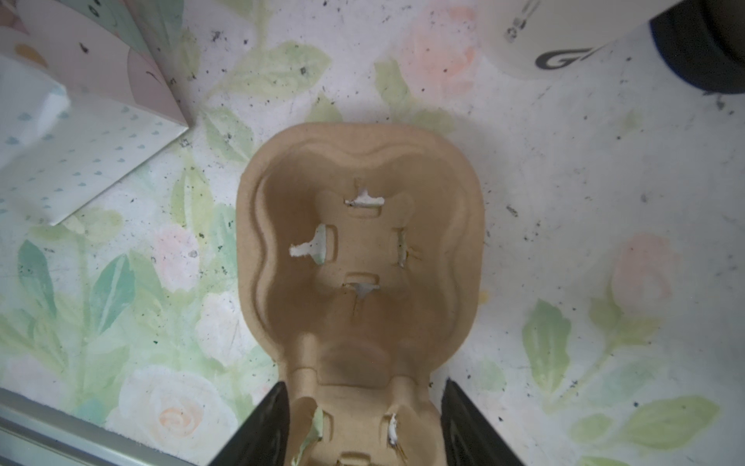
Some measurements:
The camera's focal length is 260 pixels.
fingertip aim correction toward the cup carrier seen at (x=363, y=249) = Right 0.0 inches / up 0.8 inches.
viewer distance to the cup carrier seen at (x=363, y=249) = 5.8 inches.
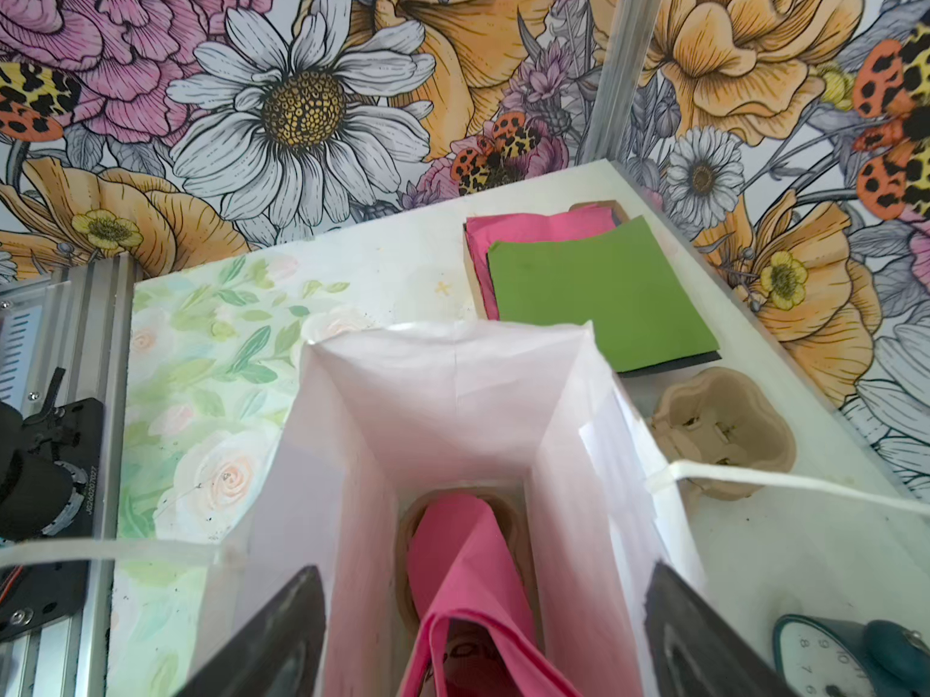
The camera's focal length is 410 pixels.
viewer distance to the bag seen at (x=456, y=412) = 8.5 inches.
